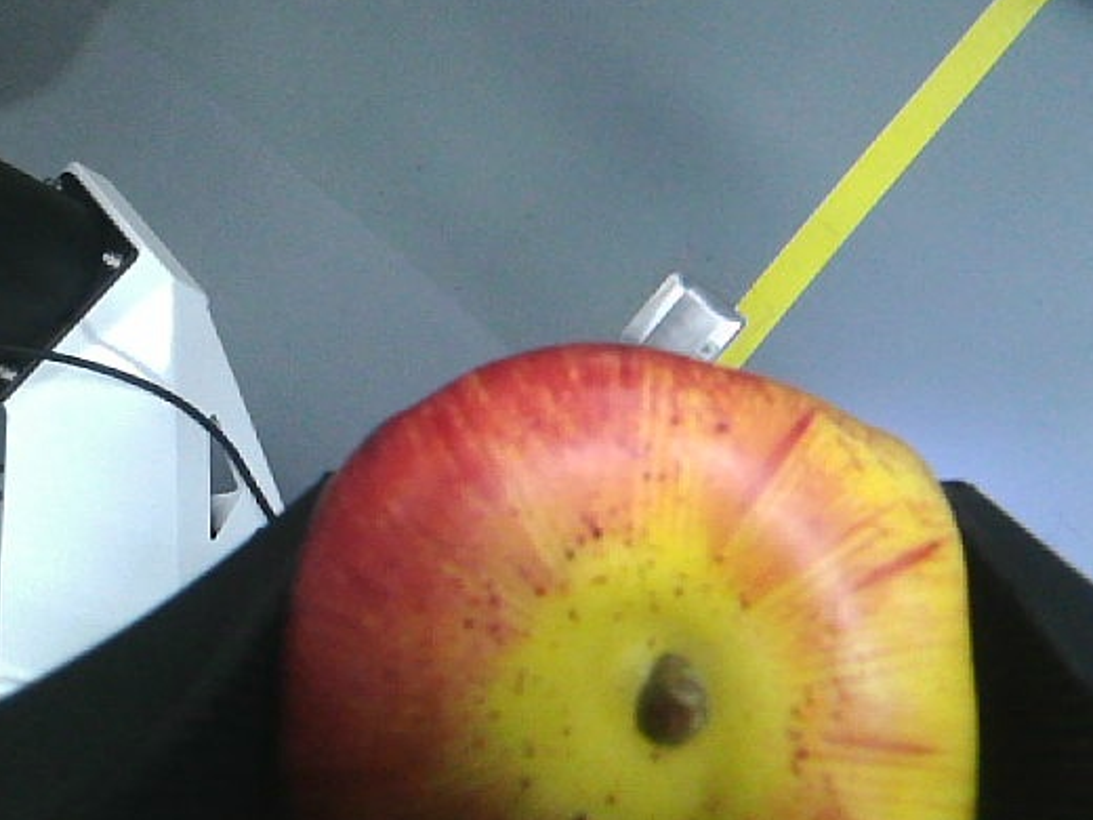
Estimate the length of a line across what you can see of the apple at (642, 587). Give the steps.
Physical span: about 6.1 cm
Endpoints: (295, 587), (963, 587)
Span in pixels = 963 - 295 = 668 px
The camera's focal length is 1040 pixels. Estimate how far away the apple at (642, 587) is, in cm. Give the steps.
Depth = focal length * physical span / span in pixels = 1040 * 6.1 / 668 = 9.5 cm
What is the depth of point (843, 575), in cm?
9.2
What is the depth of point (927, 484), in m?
0.104
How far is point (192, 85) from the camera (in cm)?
164.3
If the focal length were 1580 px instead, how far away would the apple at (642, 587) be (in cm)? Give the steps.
Depth = focal length * physical span / span in pixels = 1580 * 6.1 / 668 = 14.4 cm
